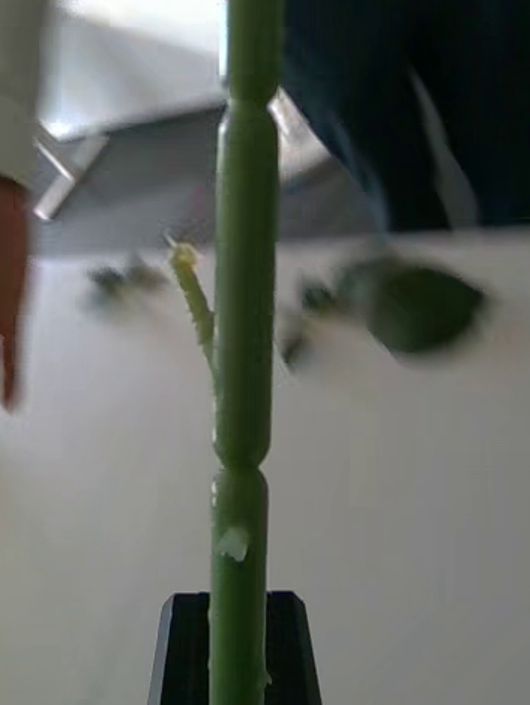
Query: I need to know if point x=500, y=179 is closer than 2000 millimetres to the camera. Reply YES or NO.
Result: YES.
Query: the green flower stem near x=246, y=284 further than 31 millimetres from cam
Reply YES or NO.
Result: YES.
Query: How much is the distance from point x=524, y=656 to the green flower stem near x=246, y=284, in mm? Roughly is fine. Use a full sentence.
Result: The real-world distance between point x=524, y=656 and the green flower stem near x=246, y=284 is approximately 386 millimetres.
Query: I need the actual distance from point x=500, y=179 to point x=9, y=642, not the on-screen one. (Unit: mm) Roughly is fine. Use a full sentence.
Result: Point x=500, y=179 and point x=9, y=642 sit about 898 millimetres from each other.
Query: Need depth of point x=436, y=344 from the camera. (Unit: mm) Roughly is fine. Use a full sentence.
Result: The range from the camera to point x=436, y=344 is 499 millimetres.
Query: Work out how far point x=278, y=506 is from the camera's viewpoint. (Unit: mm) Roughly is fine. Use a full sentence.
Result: From where the picture was taken, point x=278, y=506 is about 488 millimetres away.
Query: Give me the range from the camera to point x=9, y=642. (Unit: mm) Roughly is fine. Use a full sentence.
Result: The distance from the camera to point x=9, y=642 is 529 millimetres.
